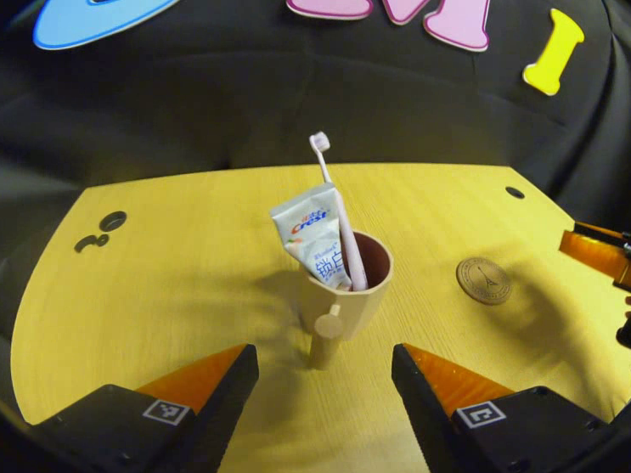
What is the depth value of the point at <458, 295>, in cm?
30.1
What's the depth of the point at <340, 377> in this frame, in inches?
8.8
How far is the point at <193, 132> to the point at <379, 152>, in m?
0.342
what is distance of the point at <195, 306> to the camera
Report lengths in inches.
10.6
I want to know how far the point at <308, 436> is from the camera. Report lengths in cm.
17.5
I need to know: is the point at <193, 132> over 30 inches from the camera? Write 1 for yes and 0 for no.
0
